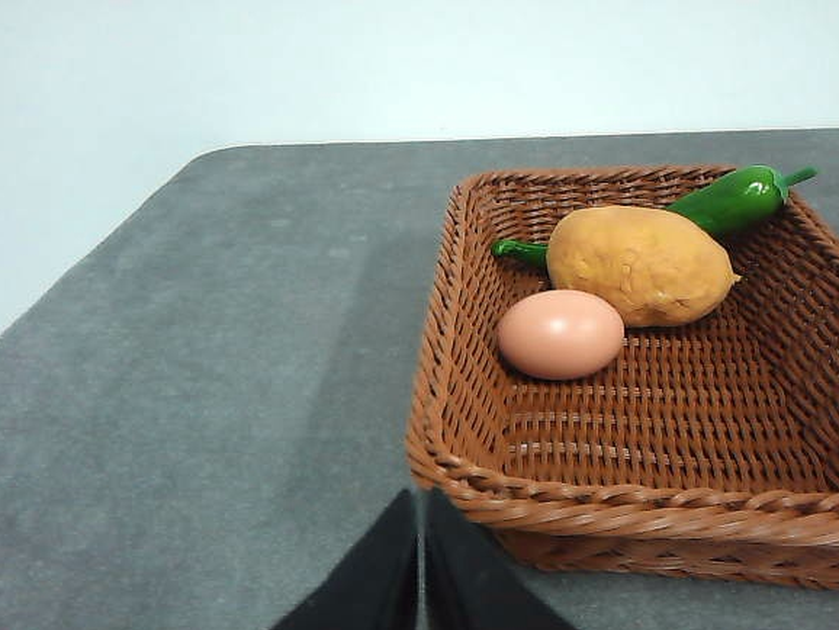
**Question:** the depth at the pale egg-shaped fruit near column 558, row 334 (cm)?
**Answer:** 30.0 cm

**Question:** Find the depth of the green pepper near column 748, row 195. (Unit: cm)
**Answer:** 35.8 cm

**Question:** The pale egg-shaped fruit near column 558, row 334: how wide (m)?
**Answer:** 0.058 m

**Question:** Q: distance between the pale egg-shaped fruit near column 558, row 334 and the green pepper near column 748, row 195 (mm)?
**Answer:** 149 mm

